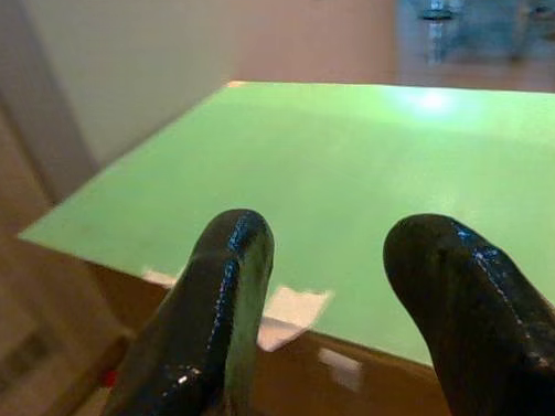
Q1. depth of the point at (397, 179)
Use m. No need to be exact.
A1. I'd say 0.47m.

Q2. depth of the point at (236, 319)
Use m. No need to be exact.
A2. I'd say 0.07m.

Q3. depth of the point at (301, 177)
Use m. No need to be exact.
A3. I'd say 0.51m.

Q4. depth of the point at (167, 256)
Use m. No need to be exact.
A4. I'd say 0.43m.

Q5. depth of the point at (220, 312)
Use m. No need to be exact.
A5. I'd say 0.06m.

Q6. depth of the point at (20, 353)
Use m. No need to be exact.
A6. I'd say 0.76m.

